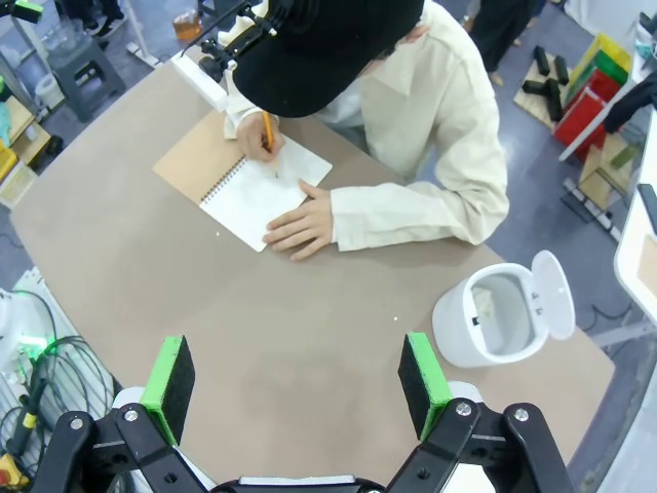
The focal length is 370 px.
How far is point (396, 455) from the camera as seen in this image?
0.514m

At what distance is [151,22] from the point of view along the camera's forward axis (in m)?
2.023

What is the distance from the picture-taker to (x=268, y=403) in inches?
21.00

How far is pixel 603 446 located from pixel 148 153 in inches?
84.69

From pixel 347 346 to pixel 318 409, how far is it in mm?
107

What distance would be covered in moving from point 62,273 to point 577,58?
3.331m

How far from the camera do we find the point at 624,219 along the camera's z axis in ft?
5.567

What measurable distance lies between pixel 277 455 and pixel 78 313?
42.1 centimetres

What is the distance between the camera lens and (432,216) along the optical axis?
57.2cm

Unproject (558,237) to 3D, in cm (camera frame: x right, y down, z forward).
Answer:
(117.0, -9.3, 165.5)

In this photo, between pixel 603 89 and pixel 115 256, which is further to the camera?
pixel 603 89

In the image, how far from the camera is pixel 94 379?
649mm

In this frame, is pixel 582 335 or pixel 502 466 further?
pixel 582 335

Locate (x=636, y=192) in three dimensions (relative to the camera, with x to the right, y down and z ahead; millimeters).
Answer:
(795, -164, 719)

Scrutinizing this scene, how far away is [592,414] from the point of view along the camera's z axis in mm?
540

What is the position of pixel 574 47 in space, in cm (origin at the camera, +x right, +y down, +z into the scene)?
(199.2, -169.0, 222.0)

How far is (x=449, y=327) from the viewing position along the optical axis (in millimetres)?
510

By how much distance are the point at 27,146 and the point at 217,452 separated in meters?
2.054

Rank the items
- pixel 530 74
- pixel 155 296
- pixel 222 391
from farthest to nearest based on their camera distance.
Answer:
1. pixel 530 74
2. pixel 155 296
3. pixel 222 391

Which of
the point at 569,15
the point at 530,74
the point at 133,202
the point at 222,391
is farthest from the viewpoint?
the point at 569,15

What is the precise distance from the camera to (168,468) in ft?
0.234

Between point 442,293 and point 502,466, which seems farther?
point 442,293

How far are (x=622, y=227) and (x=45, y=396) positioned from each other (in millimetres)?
2607
